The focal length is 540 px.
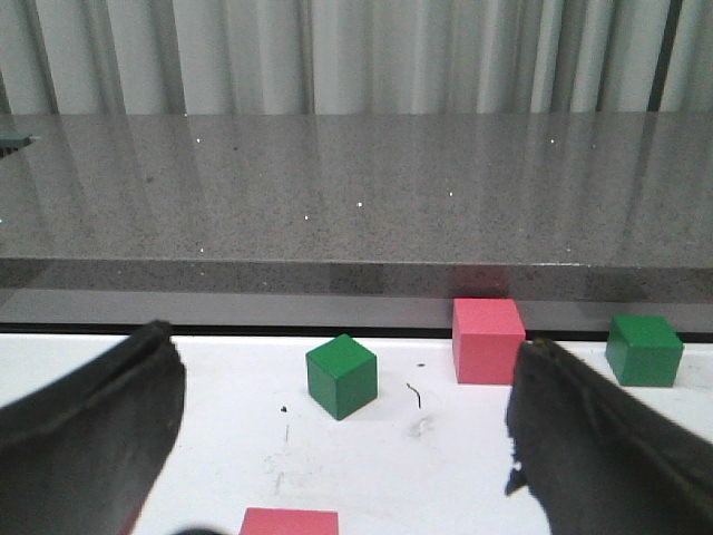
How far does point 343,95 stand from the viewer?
3.731ft

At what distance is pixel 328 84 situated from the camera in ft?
3.740

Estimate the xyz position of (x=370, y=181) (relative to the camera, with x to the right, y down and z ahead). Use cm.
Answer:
(1.9, -8.8, 77.7)

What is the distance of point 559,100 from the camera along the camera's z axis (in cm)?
114.3

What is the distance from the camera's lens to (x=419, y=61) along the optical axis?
109.1 centimetres

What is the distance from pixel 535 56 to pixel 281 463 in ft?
3.086

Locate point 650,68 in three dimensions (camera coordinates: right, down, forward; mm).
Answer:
(570, -339, 1073)

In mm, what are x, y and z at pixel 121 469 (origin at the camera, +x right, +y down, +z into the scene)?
(-37, 36, 87)

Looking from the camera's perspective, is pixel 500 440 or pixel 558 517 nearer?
pixel 558 517

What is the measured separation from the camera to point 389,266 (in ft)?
1.853

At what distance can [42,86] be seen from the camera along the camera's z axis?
1.195m

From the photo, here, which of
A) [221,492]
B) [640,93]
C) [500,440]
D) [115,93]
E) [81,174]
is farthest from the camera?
[115,93]

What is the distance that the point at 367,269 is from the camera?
1.863 feet

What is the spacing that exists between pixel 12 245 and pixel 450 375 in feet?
1.648

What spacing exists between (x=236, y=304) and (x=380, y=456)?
0.779 ft

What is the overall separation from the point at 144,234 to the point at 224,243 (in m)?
0.102

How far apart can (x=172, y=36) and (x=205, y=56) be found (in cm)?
9.0

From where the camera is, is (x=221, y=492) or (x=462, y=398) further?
(x=462, y=398)

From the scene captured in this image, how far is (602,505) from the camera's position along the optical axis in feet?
0.268

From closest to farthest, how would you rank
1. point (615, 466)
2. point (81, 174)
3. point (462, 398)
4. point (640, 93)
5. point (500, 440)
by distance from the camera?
point (615, 466)
point (500, 440)
point (462, 398)
point (81, 174)
point (640, 93)

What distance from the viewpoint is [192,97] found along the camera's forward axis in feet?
3.771

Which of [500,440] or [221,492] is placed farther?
[500,440]

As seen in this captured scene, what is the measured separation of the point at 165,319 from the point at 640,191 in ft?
2.017
